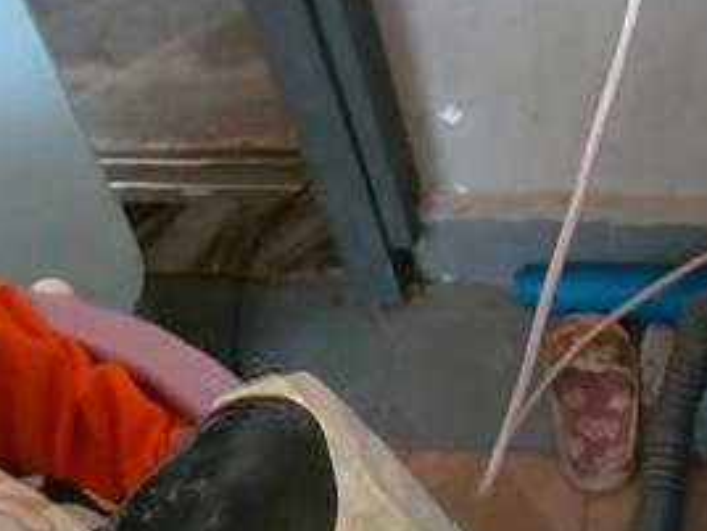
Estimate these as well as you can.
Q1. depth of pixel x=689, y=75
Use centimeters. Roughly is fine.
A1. Estimated at 81 centimeters.

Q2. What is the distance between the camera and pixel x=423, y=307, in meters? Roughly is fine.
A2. The depth is 0.98 meters.

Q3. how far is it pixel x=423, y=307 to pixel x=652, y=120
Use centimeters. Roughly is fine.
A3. My estimate is 27 centimeters.

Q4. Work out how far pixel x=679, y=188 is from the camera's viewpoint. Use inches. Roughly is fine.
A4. Somewhere near 35 inches.

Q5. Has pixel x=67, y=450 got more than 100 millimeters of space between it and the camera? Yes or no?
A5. Yes.

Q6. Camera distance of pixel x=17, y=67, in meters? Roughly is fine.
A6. Close to 0.42 meters.

